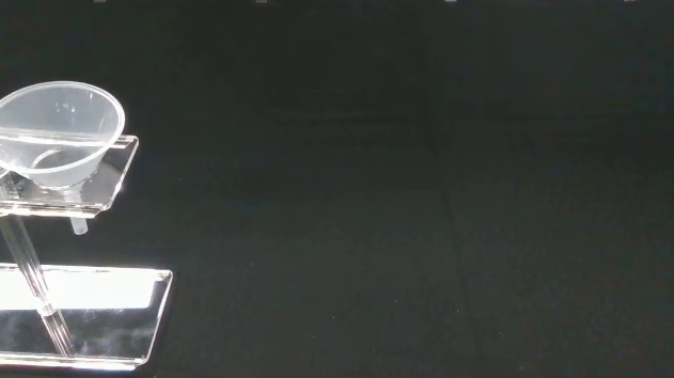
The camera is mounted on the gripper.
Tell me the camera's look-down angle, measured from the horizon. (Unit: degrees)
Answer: 44
